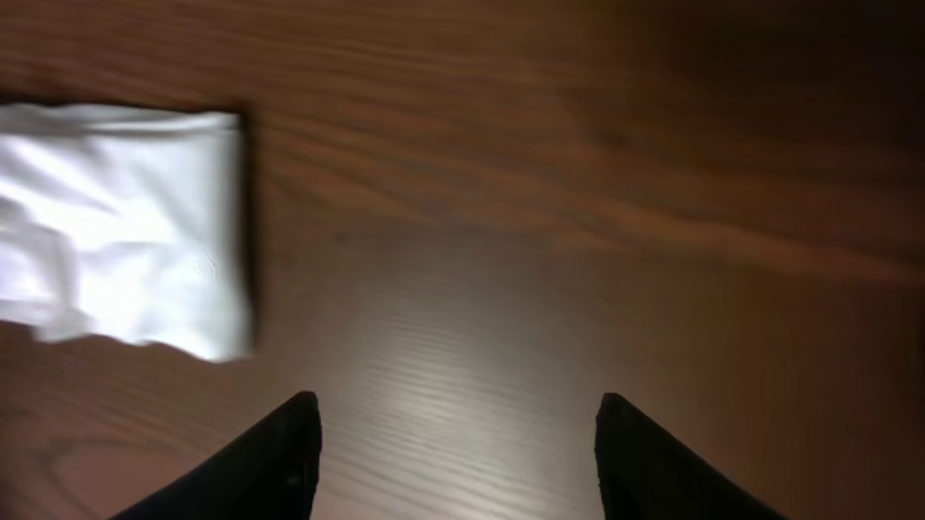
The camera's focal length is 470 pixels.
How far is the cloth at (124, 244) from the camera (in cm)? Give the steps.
True span ~ 15.2 cm
Edge pixels: (124, 107), (124, 341)
Span in the image = 341 - 107 = 234 px
Depth = focal length * true span / span in the image = 470 * 15.2 / 234 = 30.5 cm
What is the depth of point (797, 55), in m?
0.212
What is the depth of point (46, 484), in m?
0.340
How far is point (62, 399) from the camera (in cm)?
32.9
